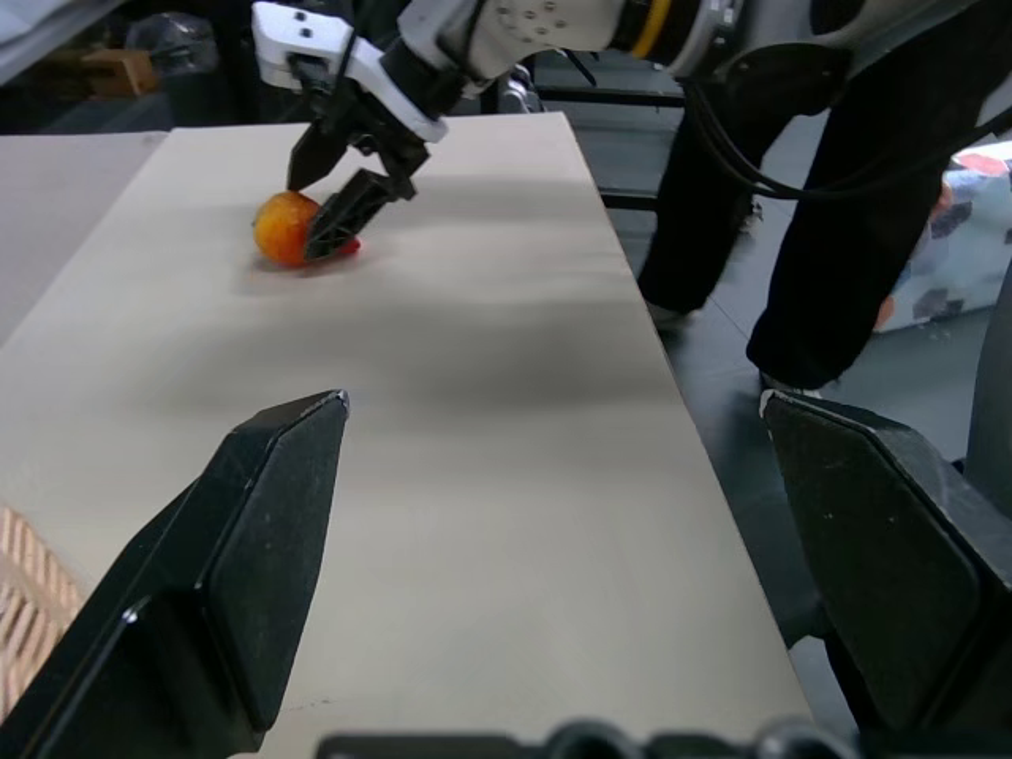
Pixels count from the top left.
Operator: Width of the fruit please.
Robot: Approx. 3.6cm.
Operator: For this image, determine the depth of the fruit.
Robot: Approx. 40.7cm.
